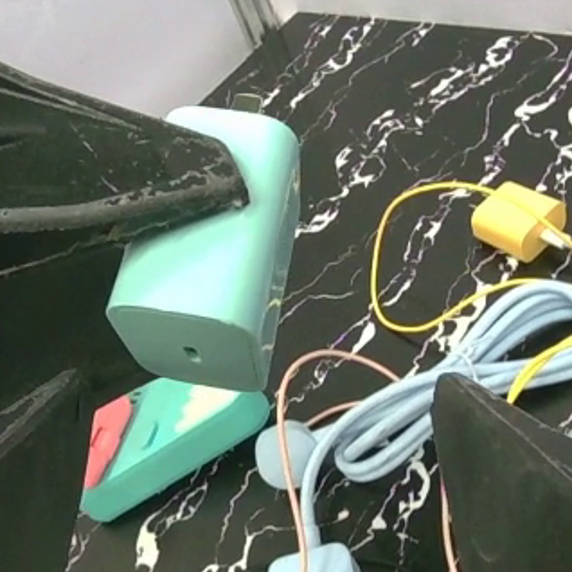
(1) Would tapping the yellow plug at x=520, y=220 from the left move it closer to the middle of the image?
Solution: no
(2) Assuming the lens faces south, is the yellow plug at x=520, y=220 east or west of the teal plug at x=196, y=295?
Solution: west
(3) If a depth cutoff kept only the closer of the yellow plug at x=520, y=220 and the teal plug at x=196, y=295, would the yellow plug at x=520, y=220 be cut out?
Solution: yes
